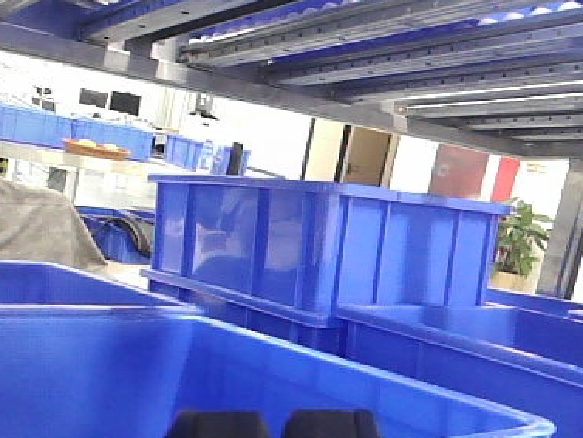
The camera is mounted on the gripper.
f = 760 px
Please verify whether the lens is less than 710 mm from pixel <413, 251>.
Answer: nope
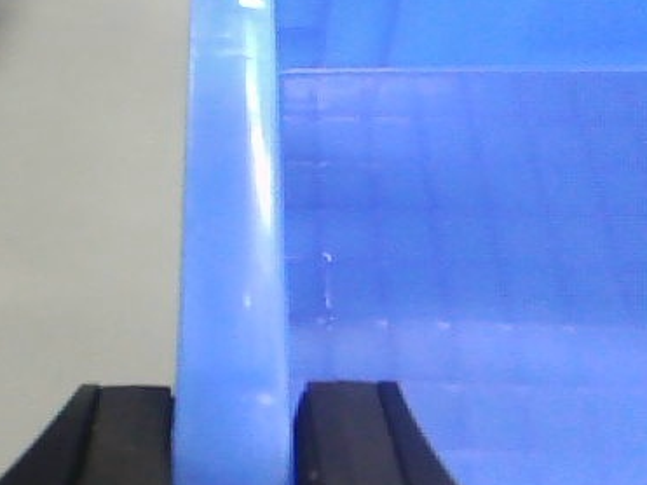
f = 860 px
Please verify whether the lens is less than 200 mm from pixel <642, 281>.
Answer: nope
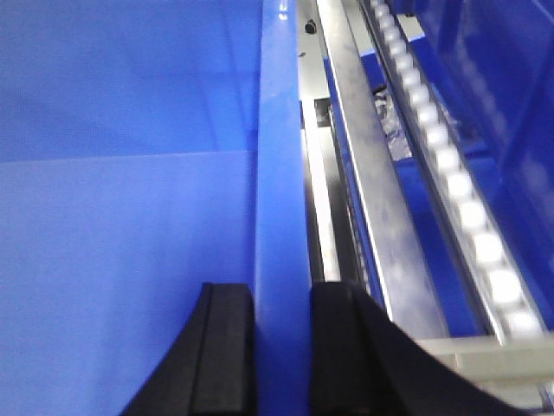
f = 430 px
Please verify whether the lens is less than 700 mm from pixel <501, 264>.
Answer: yep
